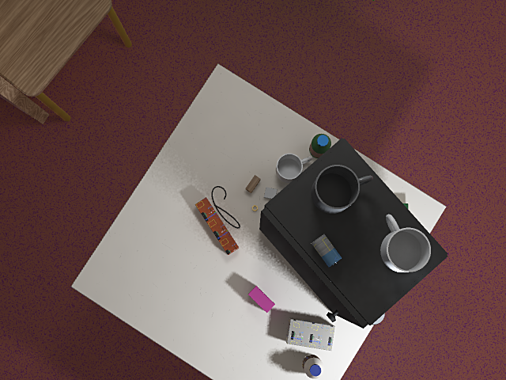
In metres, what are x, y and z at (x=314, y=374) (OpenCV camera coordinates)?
(0.161, 0.486, 2.002)

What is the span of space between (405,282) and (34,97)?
6.347 ft

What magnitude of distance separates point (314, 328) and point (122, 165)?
1210mm

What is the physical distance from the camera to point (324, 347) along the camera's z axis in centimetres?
208.0

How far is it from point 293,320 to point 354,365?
88.8 centimetres

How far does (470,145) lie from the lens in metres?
2.970

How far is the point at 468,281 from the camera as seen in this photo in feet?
9.550

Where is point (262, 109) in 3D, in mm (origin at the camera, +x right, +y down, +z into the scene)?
(29, -236, 2234)

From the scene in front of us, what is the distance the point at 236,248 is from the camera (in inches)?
84.47

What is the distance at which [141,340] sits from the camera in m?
2.890

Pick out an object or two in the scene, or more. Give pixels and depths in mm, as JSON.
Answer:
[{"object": "bottle", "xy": [313, 366], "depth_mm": 2005}]

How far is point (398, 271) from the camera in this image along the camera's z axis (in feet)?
5.048

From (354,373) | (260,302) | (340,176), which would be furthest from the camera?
(354,373)

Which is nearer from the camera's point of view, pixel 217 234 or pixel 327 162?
pixel 327 162

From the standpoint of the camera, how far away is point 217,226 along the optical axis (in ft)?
7.062

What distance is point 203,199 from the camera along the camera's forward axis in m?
2.162

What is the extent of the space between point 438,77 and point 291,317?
1.321m

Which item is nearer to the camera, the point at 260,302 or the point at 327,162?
the point at 327,162
